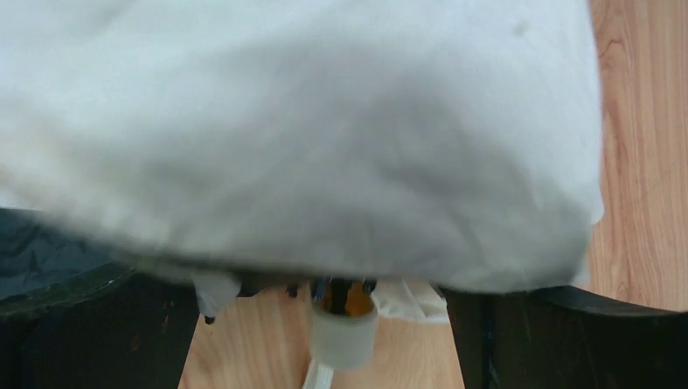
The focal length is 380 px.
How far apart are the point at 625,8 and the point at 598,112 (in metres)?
0.07

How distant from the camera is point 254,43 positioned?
0.13 meters

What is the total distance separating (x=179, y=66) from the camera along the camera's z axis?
125mm

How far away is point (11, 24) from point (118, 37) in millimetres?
43

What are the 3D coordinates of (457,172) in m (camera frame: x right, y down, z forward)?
(0.034, -0.007, 0.112)

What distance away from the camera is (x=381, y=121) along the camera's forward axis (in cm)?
11.7

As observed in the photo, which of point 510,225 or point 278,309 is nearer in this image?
point 510,225

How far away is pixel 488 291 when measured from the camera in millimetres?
98

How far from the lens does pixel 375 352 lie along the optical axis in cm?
21.3

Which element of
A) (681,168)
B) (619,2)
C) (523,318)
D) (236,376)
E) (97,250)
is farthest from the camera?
(681,168)

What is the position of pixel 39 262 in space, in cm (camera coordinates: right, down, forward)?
(-12.7, 2.8, 15.4)

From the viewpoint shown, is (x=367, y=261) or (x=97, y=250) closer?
(x=367, y=261)

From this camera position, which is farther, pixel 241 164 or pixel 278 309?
pixel 278 309

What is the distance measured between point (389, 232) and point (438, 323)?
139 millimetres

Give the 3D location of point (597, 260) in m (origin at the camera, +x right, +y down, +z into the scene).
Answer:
(0.176, 0.046, 0.261)

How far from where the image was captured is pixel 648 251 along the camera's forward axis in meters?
0.28

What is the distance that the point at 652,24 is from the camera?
25.4cm

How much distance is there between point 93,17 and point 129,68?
0.03m

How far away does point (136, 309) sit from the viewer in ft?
0.31

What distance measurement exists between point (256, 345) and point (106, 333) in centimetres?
11.9

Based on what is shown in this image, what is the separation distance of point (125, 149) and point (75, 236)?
2.51 inches

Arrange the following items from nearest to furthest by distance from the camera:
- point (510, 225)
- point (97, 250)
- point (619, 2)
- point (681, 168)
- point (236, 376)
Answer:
point (510, 225) → point (97, 250) → point (236, 376) → point (619, 2) → point (681, 168)

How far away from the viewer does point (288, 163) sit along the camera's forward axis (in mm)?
115
